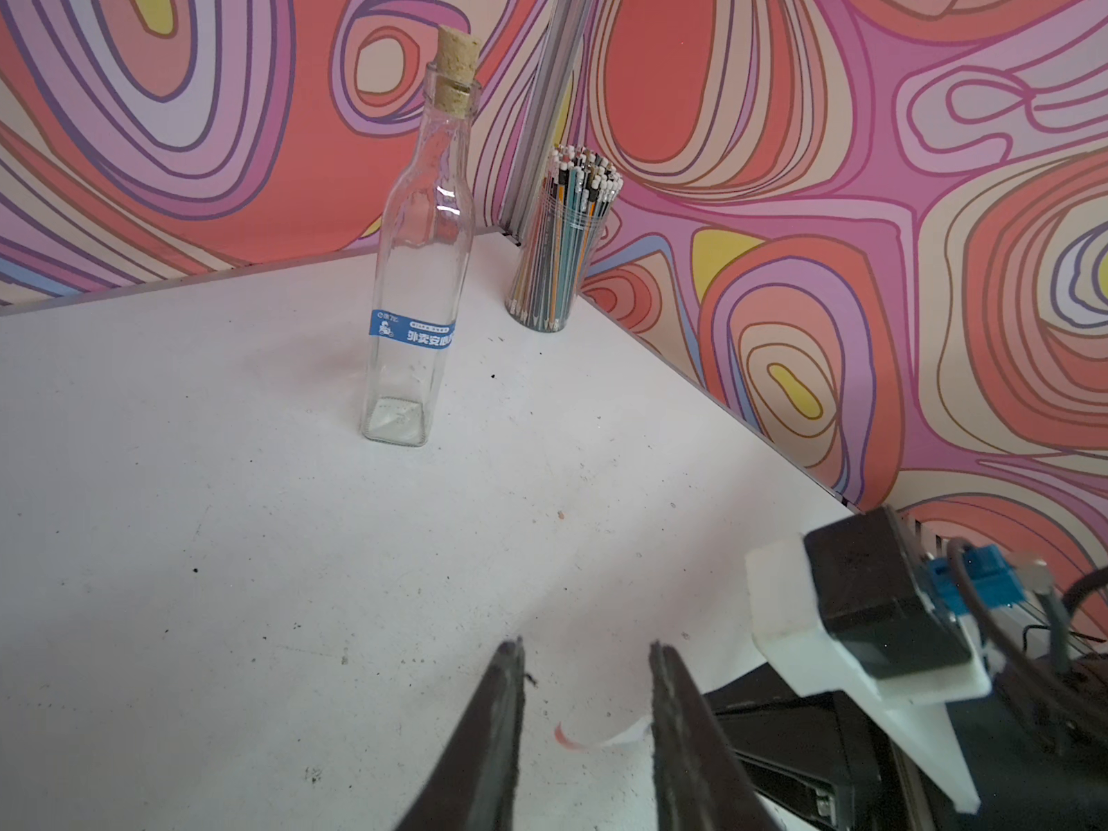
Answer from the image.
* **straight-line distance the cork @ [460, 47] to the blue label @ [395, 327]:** 0.16 m
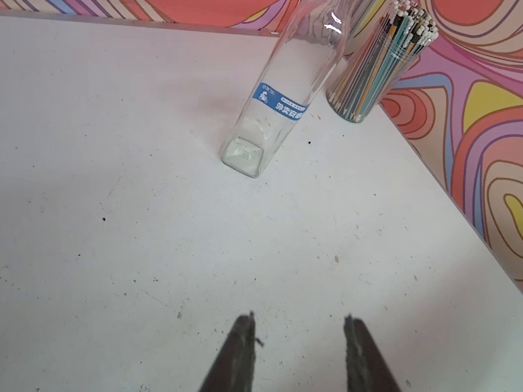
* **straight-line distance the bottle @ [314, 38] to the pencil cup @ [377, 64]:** 0.26 m
